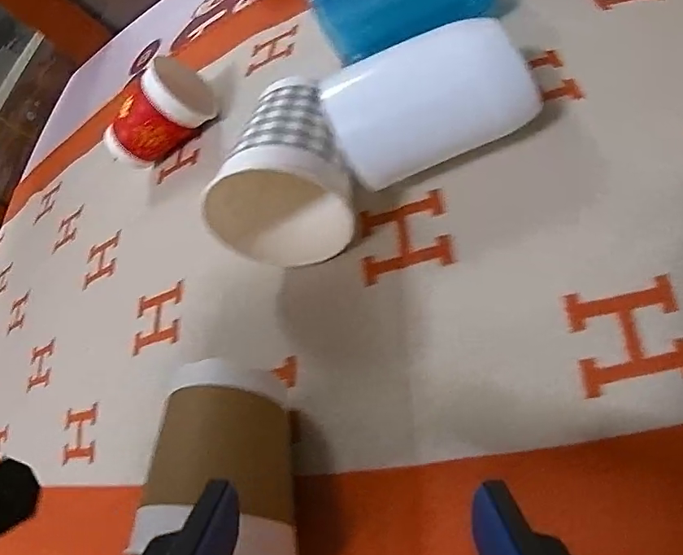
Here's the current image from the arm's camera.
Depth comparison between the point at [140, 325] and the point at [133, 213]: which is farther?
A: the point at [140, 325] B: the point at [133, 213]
B
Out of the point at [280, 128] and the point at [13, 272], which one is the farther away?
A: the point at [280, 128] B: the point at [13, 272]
B
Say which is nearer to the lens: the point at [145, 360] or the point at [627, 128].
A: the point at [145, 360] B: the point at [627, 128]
B
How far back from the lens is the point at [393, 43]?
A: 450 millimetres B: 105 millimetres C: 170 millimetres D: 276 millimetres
D
